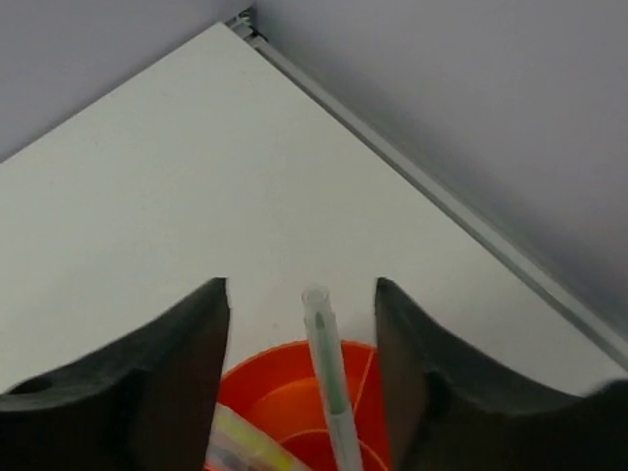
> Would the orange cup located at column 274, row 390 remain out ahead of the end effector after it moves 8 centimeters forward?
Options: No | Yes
No
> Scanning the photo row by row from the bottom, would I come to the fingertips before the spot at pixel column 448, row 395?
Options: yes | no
no
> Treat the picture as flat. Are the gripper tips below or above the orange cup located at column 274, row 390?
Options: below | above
above
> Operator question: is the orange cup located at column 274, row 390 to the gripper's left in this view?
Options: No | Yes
Yes
